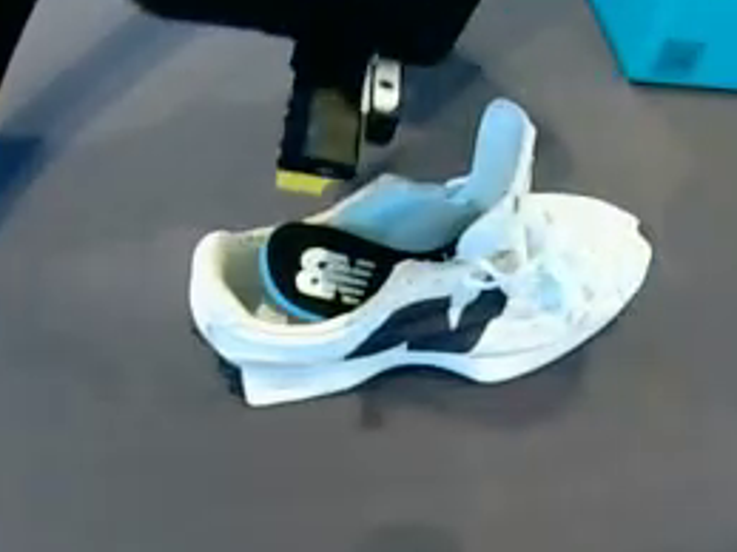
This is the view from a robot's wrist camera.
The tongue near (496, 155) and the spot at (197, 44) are 15.6 inches apart.
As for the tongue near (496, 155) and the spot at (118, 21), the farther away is the spot at (118, 21).
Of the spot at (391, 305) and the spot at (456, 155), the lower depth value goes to the spot at (391, 305).
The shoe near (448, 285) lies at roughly 12.5 inches from the camera.
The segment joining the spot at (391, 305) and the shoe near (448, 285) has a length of 1.3 inches.
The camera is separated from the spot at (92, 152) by 19.9 inches.
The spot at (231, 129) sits 19.6 inches from the camera.
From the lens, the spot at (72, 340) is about 16.5 inches away.
